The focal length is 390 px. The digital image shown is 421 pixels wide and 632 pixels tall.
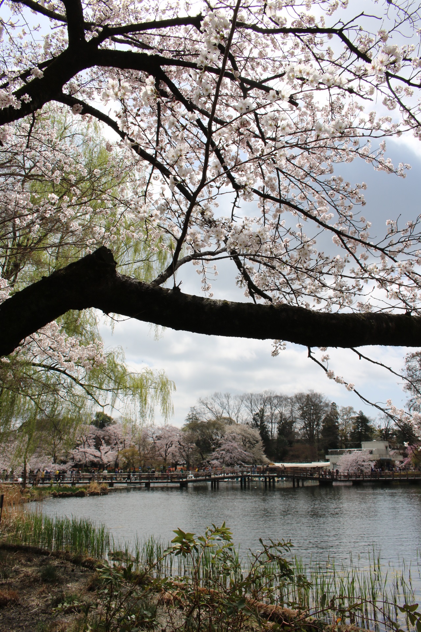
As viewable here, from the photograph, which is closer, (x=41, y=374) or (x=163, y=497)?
(x=41, y=374)

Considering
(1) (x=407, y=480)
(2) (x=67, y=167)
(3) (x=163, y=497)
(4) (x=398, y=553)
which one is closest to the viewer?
(2) (x=67, y=167)

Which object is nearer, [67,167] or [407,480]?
[67,167]

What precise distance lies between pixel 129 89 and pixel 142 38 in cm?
185

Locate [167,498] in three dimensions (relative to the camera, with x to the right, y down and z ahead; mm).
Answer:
(-2397, 10283, 21672)

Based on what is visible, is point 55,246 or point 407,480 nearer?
point 55,246

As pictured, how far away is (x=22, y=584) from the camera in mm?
3771

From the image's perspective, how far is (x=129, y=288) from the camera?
6.79 ft

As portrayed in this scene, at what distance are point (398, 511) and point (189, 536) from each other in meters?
17.2

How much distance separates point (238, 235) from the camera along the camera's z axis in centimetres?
321

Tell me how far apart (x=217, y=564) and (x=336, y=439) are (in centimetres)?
4576

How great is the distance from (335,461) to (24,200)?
40.4 m

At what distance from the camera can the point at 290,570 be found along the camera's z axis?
2.33 m

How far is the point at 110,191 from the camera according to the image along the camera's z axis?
891cm

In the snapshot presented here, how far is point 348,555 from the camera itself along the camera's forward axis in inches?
331

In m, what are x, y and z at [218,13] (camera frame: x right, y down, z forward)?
(0.05, -1.83, 2.33)

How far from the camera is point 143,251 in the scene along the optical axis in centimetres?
1094

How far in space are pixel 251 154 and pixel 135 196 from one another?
1507 millimetres

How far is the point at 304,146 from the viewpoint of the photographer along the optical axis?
286 centimetres

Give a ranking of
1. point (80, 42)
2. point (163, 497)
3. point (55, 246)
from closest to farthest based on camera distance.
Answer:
point (80, 42) → point (55, 246) → point (163, 497)

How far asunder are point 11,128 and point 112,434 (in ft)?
121

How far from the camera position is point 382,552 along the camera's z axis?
28.9ft

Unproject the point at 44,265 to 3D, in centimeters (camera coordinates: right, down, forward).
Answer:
(-300, -92, 695)
